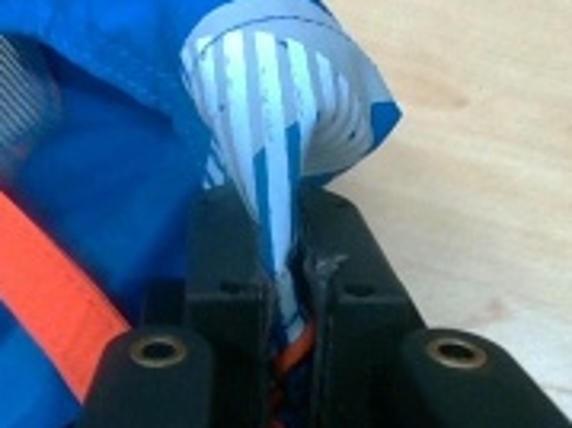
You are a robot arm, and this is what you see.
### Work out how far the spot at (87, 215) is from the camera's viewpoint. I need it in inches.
Estimated at 5 in.

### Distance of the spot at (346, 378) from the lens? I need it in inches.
Roughly 3 in.

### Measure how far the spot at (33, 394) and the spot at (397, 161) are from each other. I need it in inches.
Around 4 in, point to point.

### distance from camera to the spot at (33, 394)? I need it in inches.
Roughly 5 in.

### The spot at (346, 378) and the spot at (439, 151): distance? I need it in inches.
5 in

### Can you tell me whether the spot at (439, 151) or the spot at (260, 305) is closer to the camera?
the spot at (260, 305)

